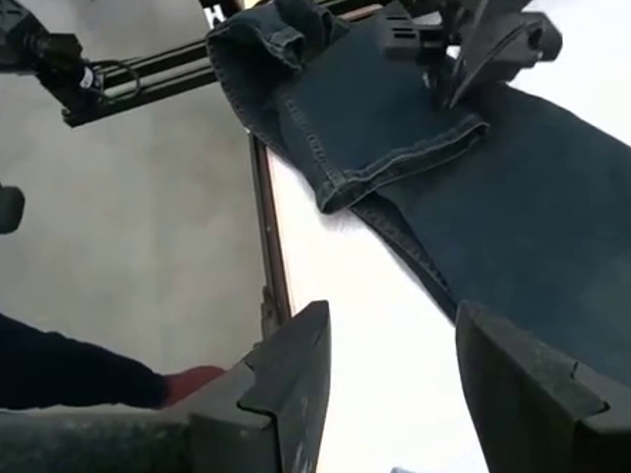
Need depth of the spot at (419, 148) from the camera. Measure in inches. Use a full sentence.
In this image, the depth of the spot at (419, 148) is roughly 19.1 inches.
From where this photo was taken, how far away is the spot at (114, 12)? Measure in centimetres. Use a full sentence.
The spot at (114, 12) is at a depth of 234.2 centimetres.
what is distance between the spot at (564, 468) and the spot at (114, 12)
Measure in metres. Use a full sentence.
Going straight from the spot at (564, 468) to the spot at (114, 12) covers 2.744 metres.
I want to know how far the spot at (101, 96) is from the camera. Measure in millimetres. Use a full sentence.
From the lens, the spot at (101, 96) is about 678 millimetres away.
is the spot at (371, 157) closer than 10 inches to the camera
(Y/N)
N
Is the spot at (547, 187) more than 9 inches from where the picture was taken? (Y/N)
Y
